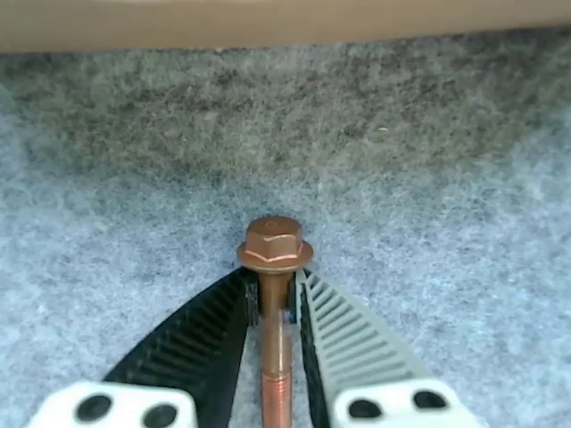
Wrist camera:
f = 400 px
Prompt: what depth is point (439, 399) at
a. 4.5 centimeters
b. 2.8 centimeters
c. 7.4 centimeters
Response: c. 7.4 centimeters

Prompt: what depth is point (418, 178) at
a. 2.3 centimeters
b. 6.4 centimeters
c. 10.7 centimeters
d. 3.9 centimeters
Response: c. 10.7 centimeters

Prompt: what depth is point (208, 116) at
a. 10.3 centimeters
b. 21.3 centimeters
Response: a. 10.3 centimeters

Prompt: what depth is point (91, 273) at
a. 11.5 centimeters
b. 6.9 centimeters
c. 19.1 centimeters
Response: a. 11.5 centimeters

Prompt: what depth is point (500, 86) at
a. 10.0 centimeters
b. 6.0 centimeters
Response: a. 10.0 centimeters

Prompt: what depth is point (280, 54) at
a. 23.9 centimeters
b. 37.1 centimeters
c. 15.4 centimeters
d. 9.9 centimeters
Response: d. 9.9 centimeters

